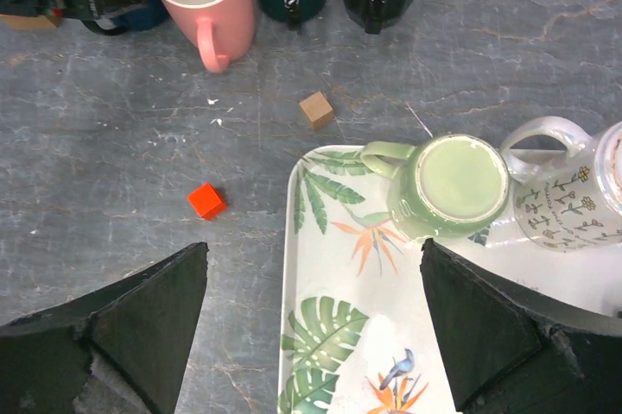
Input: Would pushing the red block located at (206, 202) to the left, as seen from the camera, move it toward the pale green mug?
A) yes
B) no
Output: B
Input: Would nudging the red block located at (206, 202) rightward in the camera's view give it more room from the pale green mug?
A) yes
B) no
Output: B
